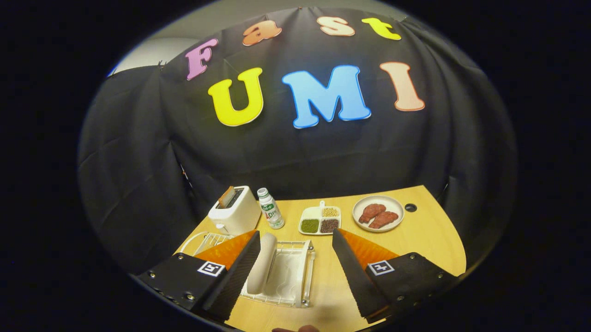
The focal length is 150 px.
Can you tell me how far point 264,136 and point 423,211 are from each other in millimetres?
792

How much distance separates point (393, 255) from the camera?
3.11 inches

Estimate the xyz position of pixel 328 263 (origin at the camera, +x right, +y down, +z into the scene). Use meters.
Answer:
(0.085, 0.308, 0.364)

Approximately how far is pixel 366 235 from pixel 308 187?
16.07 inches

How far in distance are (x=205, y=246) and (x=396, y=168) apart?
96.1 cm

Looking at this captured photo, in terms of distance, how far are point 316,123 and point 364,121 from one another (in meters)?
0.210

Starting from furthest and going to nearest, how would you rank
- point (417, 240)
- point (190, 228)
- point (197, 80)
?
1. point (190, 228)
2. point (197, 80)
3. point (417, 240)

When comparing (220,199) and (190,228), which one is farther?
(190,228)

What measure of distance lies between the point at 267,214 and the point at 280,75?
0.653 m

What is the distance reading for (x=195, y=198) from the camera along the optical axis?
0.884 metres

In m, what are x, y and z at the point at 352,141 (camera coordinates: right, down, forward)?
(0.233, -0.153, 0.626)

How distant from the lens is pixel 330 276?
0.313 meters

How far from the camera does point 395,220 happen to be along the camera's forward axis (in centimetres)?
44.5

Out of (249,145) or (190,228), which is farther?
(190,228)

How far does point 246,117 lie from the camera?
0.626 meters

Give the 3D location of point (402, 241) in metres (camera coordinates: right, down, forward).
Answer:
(0.333, 0.258, 0.355)

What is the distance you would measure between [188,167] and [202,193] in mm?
233

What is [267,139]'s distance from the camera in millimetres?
670

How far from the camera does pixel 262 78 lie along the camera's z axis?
53.2 cm

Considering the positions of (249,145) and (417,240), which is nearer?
(417,240)

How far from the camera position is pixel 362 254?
0.295 ft

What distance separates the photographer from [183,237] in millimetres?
685

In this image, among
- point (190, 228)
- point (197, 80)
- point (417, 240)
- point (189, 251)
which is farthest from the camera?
point (190, 228)
